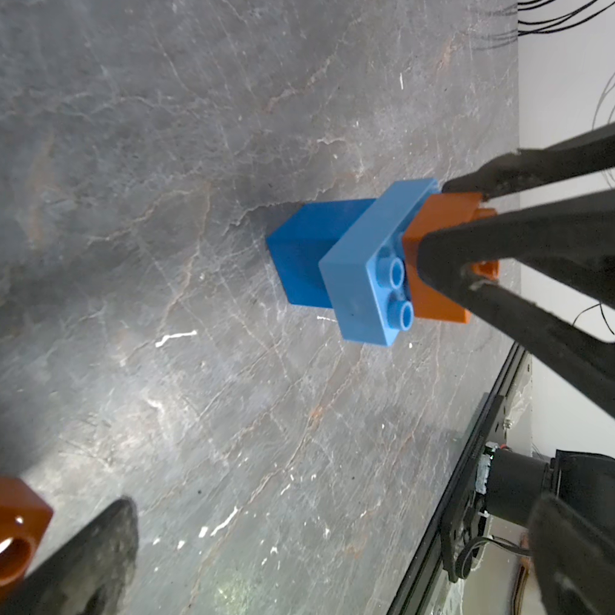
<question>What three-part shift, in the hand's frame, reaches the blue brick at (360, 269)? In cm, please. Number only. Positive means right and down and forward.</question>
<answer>(1.0, -3.5, 5.3)</answer>
